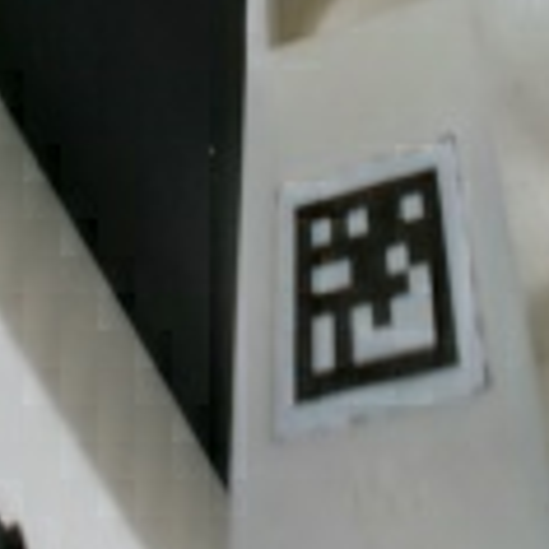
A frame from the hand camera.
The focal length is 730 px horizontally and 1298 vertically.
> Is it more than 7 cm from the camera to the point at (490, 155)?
yes
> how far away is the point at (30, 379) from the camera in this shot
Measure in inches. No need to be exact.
That's 5 in.
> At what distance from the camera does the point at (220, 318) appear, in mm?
167 mm from the camera.
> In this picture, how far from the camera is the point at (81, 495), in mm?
The point at (81, 495) sits about 146 mm away.
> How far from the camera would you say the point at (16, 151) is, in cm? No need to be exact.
Maybe 15 cm.
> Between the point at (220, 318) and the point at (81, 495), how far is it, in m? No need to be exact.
About 0.04 m, straight-line.
